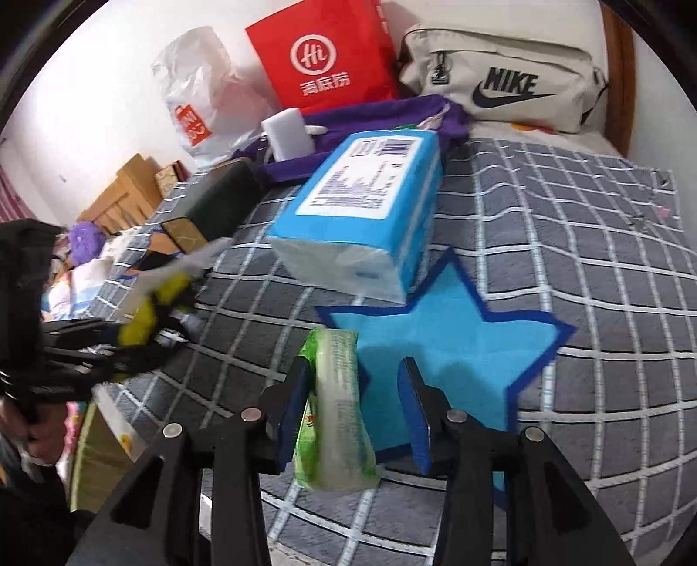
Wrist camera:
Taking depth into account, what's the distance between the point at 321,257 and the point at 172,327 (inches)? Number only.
4.6
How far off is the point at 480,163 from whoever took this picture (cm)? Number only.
24.6
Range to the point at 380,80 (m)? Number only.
0.345
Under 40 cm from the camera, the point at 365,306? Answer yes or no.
yes
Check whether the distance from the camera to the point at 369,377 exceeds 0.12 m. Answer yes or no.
yes
